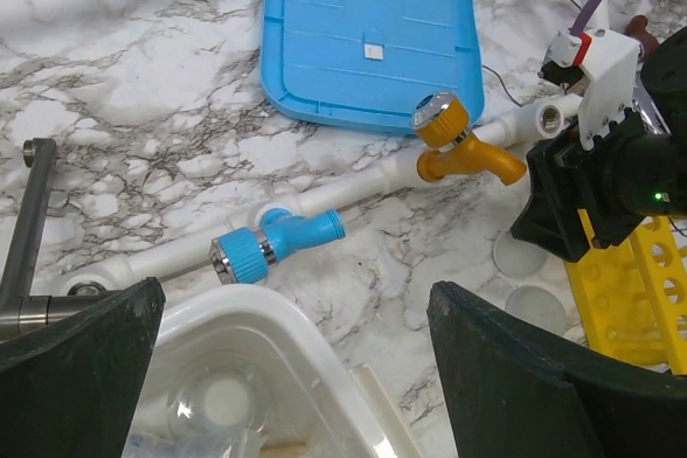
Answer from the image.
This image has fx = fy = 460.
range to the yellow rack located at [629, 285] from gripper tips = 41 centimeters
